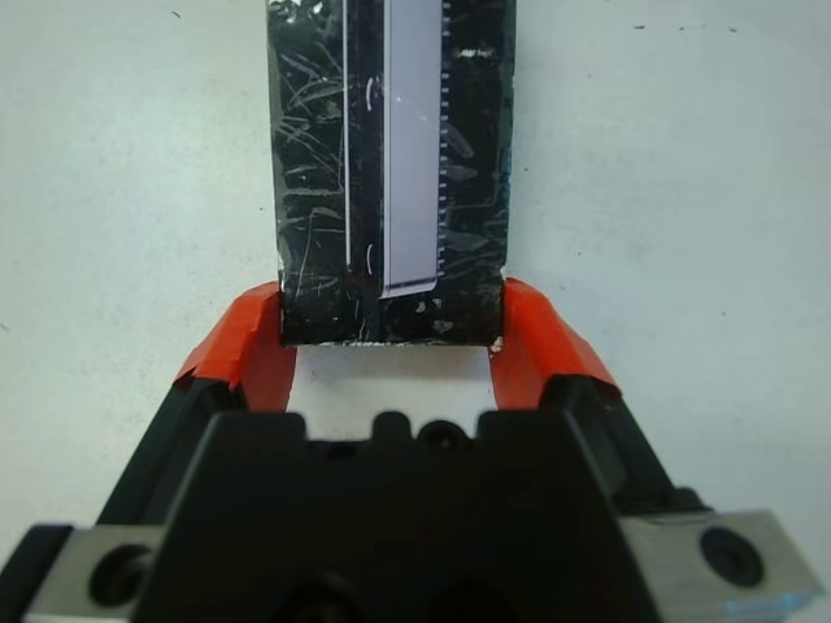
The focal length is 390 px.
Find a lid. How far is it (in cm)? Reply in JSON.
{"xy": [390, 156], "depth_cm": 9.6}
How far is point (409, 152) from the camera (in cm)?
9.6
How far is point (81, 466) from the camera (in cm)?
11.7
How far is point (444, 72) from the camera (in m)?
0.093
